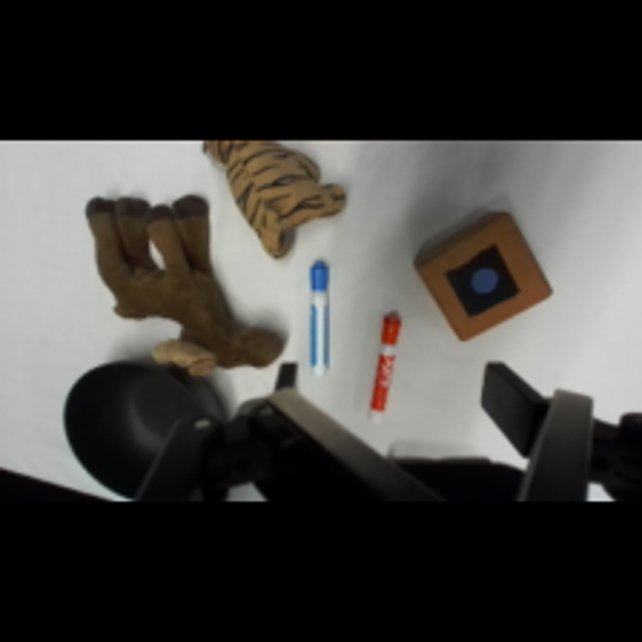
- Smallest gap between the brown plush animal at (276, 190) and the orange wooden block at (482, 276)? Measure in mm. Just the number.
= 83
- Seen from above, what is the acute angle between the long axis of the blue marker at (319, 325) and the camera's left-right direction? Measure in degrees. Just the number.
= 90
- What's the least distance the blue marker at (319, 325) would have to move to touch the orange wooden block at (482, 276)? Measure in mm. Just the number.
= 85
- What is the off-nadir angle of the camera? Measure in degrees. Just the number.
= 17
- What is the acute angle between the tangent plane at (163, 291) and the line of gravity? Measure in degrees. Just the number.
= 80
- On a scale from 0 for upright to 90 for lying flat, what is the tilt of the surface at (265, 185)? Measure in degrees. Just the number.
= 63
